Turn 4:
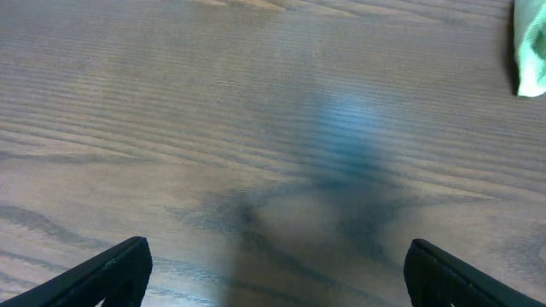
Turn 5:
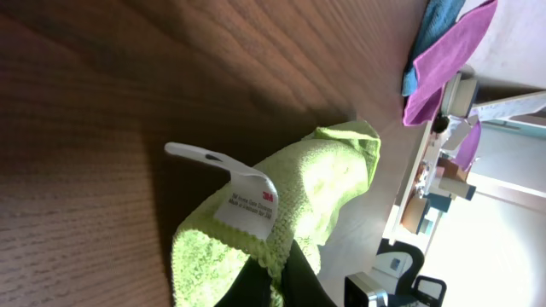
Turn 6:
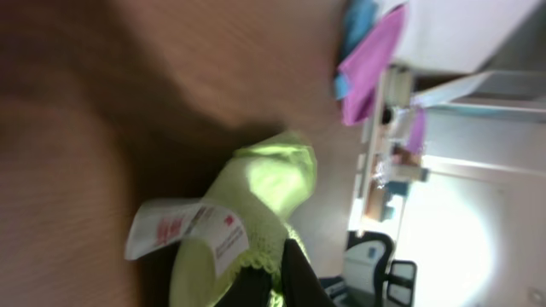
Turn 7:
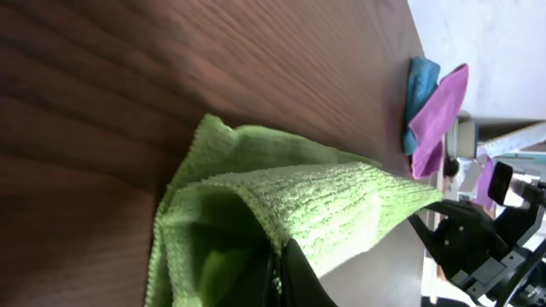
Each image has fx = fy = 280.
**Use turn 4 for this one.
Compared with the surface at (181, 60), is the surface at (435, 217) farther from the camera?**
no

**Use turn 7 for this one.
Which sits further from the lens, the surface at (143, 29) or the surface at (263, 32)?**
the surface at (263, 32)

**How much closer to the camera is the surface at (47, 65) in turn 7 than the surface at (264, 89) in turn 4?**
16 cm

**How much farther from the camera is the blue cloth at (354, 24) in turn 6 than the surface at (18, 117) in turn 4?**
24 cm

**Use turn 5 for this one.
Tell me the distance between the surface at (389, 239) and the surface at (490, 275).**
252 cm

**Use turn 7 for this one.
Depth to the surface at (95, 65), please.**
9 cm

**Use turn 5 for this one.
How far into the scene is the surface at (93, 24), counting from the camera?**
8 cm

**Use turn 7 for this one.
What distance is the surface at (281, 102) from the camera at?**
19 cm

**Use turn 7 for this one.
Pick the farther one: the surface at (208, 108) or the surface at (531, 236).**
the surface at (531, 236)

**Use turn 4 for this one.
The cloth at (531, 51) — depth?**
24 cm

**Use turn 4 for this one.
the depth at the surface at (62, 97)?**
24 cm

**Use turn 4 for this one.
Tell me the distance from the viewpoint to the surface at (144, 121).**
23 cm

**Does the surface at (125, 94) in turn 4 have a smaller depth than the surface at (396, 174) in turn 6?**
yes

